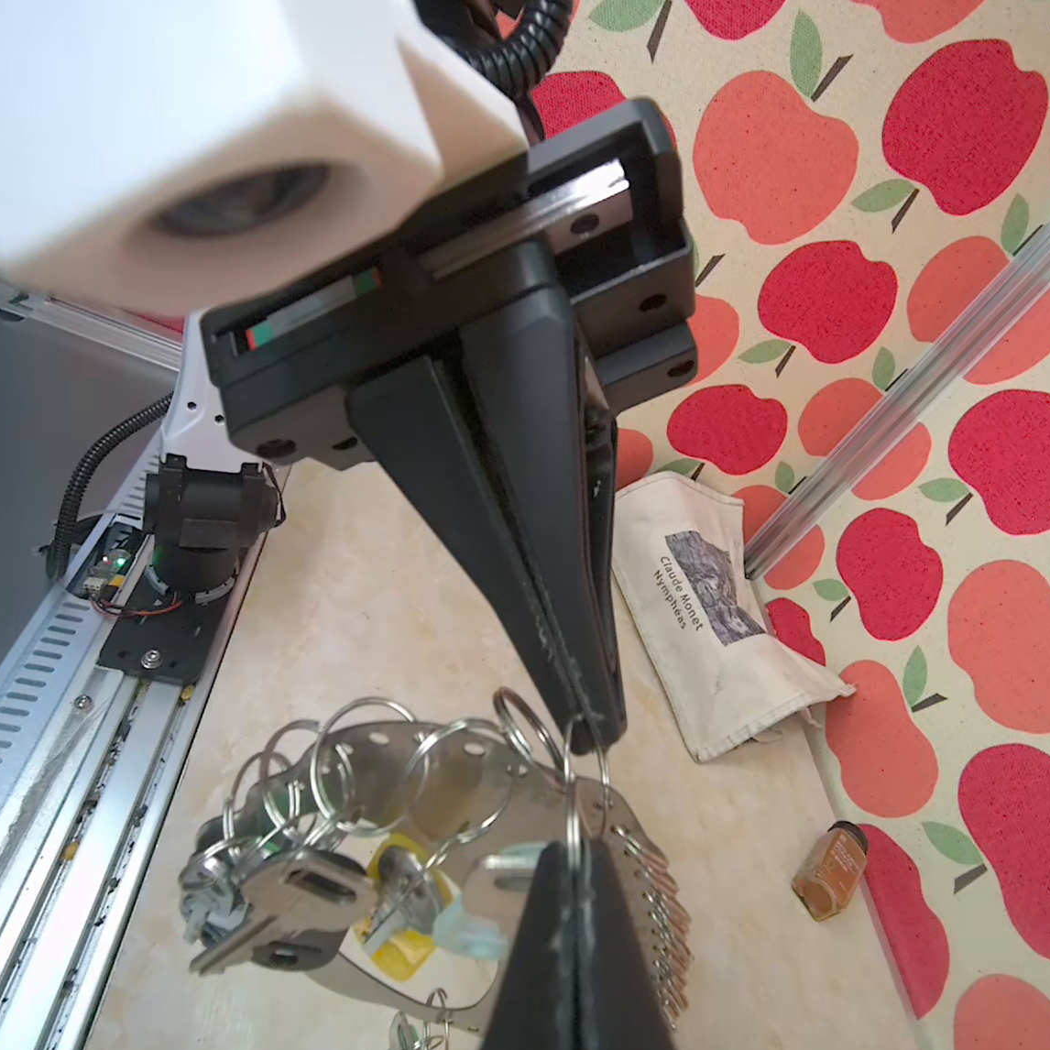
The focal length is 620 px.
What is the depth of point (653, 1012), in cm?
6.4
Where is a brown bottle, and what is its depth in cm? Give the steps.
Pixel: (828, 880)
Edges: (809, 911), (858, 828)
Span in the image = sqrt((858 - 809)**2 + (911 - 828)**2) = 96 px
Real span ~ 10.7 cm
Distance from the camera = focal length * real span / span in the image = 620 * 10.7 / 96 = 69.1 cm
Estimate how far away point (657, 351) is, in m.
0.155
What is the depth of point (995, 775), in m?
0.660
